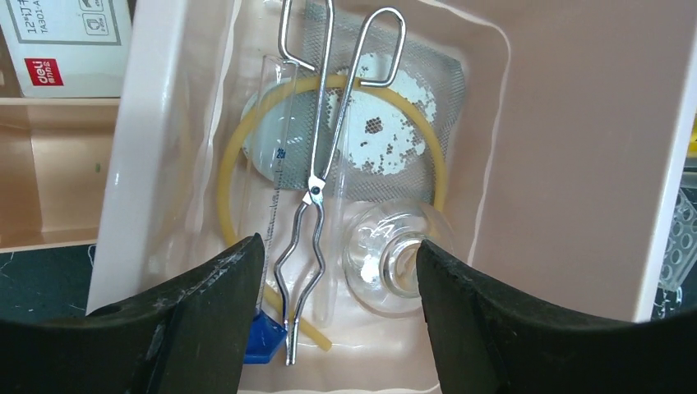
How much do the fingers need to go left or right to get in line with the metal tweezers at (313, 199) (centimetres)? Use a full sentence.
The left-right offset of the metal tweezers at (313, 199) with respect to the end effector is 1.7 centimetres to the left.
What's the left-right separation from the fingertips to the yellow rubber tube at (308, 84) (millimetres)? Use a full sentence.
The left/right gap between the gripper fingers and the yellow rubber tube at (308, 84) measures 19 millimetres to the left.
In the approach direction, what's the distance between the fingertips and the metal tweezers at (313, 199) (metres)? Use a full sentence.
In the pointing direction, the distance still to close between the jaws and the metal tweezers at (313, 199) is 0.069 metres.
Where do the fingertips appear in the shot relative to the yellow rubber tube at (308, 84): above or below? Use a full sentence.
The fingertips appear below the yellow rubber tube at (308, 84) in the shot.
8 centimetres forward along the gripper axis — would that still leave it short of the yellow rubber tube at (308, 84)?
Yep.
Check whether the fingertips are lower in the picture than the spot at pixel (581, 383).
Nope.
